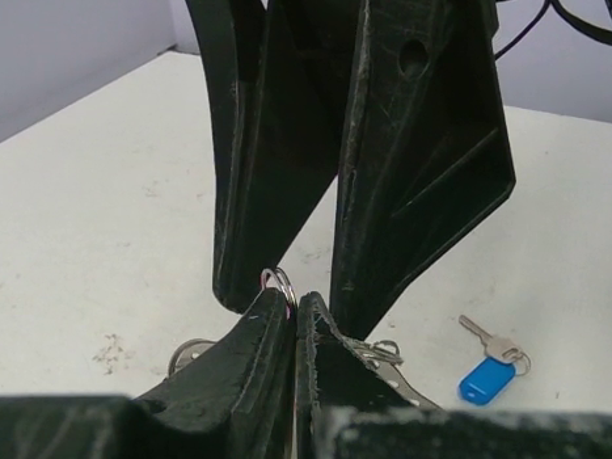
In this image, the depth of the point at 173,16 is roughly 94.5 centimetres.
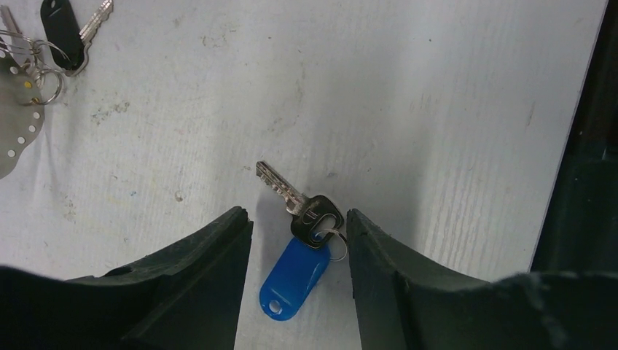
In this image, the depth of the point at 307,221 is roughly 15.4 centimetres.
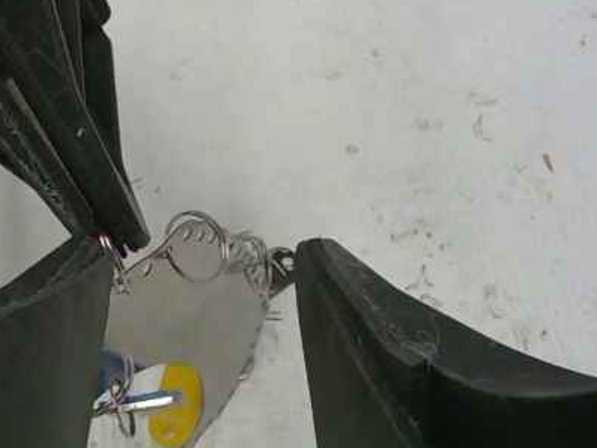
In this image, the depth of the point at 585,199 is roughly 37.7 centimetres.
